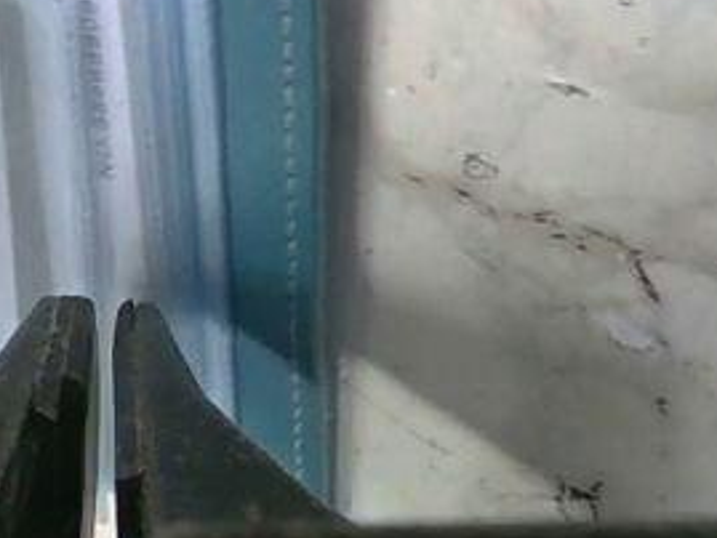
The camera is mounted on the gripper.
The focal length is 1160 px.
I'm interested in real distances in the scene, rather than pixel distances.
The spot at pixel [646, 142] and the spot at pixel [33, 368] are 6.4cm apart.
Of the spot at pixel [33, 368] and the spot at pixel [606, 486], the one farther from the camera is the spot at pixel [606, 486].
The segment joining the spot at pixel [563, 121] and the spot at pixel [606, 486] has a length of 4.5cm.
